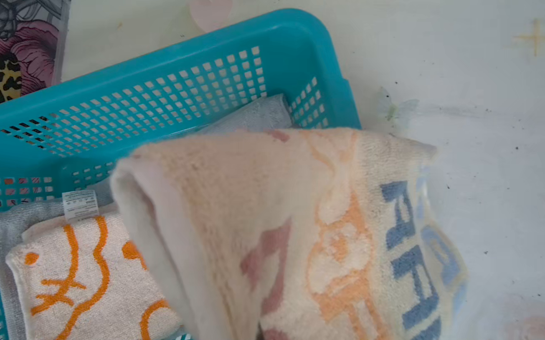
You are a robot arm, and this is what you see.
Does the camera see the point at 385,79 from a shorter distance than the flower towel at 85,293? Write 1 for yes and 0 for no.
0
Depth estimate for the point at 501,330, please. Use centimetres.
The depth is 30.3 cm.
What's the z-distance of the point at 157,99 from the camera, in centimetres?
That's 25.3 cm.
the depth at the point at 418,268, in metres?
It's 0.187 m away.
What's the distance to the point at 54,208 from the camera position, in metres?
About 0.251 m.
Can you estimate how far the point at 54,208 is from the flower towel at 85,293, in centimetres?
Somewhere around 8.4 cm.
